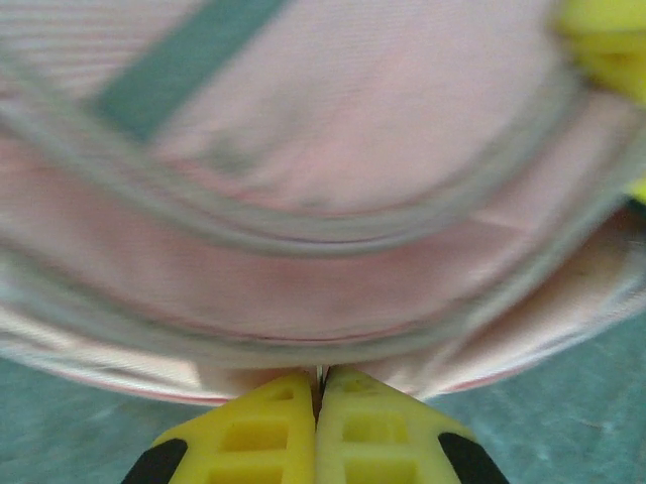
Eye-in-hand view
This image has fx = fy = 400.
**i need the depth for the spot at (512, 282)
In m, please.**
Around 0.094 m.

**how far away is the spot at (205, 189) from the camera in this shot
In m, please.**
Around 0.085 m.

**The spot at (371, 444) and the spot at (241, 347): how much farther off is the second one (m)?**
Around 0.026 m.

**Camera distance of the spot at (20, 389) (m)?**
Around 0.113 m.

